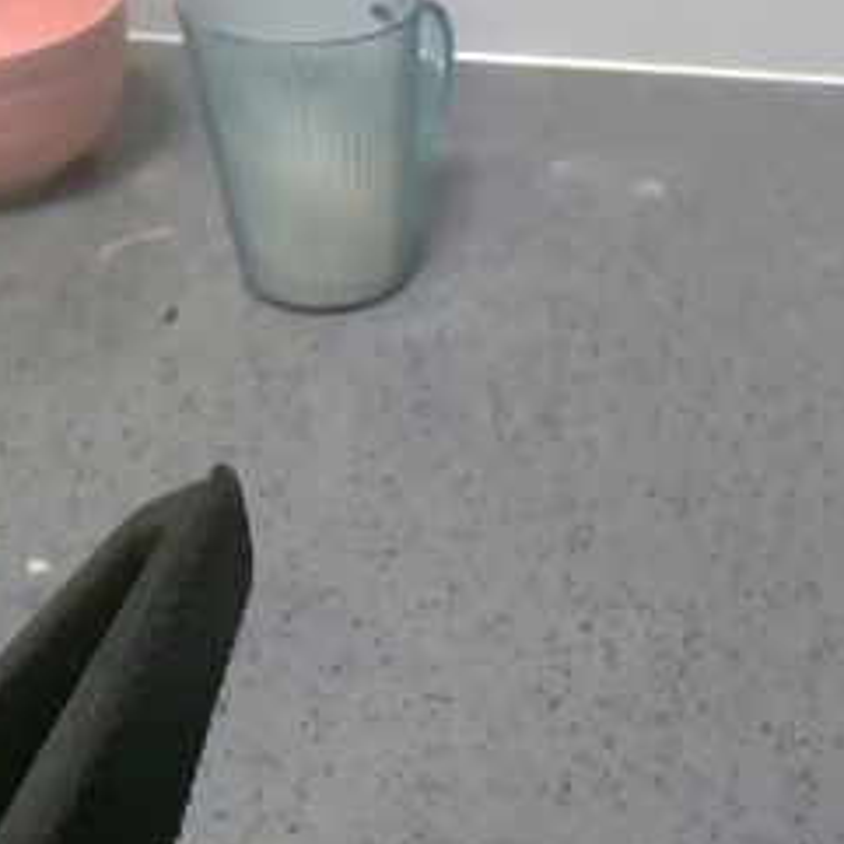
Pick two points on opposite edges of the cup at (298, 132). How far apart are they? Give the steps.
Actual span ≈ 8.8 cm
Edges: (214, 153), (449, 95)
Apparent span = √((449 - 214)² + (153 - 95)²) = 242 px
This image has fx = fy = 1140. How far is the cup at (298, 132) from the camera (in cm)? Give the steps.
Distance from the camera = focal length · actual span / apparent span = 1140 · 8.8 / 242 = 41.5 cm
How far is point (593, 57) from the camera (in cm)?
62.5
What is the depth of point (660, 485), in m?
0.391
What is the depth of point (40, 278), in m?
0.458
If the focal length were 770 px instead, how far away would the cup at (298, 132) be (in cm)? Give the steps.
Distance from the camera = focal length · actual span / apparent span = 770 · 8.8 / 242 = 28.0 cm
